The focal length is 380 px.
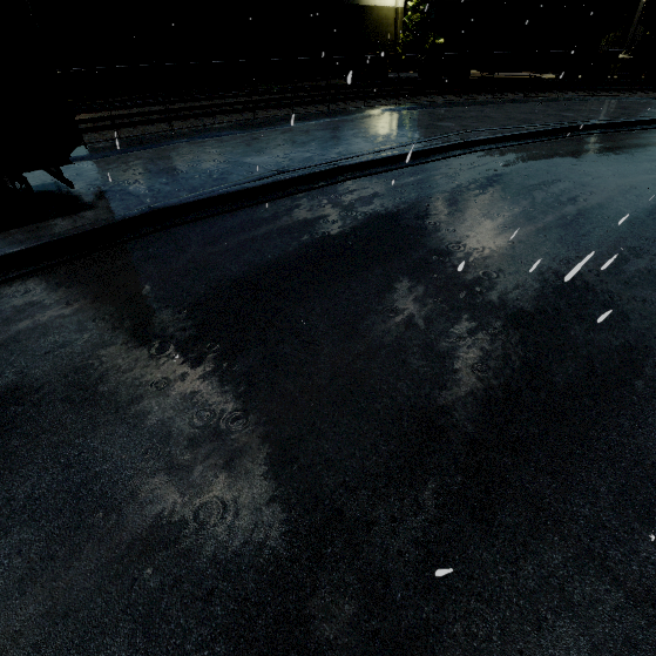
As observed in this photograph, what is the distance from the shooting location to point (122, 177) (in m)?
9.84

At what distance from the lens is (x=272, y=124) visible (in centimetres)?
1614

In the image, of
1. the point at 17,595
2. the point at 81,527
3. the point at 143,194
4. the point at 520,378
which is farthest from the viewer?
the point at 143,194

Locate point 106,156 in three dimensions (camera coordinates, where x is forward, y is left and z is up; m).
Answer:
(12.31, 6.90, 5.35)

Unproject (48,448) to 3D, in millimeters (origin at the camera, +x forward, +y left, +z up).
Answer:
(3624, 2610, -1138)

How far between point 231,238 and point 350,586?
20.4ft

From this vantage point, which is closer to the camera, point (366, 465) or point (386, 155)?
point (366, 465)

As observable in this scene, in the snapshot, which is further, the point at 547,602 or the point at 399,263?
the point at 399,263

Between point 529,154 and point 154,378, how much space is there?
41.7 ft

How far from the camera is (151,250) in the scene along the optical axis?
23.0 feet

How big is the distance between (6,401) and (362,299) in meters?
4.29

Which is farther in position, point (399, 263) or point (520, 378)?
point (399, 263)

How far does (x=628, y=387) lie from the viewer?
3.88m

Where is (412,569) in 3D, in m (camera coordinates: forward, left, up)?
(2.62, -0.61, -1.74)

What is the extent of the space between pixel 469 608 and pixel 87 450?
11.4ft

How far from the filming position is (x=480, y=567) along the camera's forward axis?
8.53 feet

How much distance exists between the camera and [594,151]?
11.8 m

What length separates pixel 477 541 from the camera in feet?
8.99

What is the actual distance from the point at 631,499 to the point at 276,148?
1216 cm

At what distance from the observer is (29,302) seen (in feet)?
18.8

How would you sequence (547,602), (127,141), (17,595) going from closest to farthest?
(547,602), (17,595), (127,141)

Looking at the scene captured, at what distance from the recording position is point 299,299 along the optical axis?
18.1 feet

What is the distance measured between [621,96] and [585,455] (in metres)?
27.1
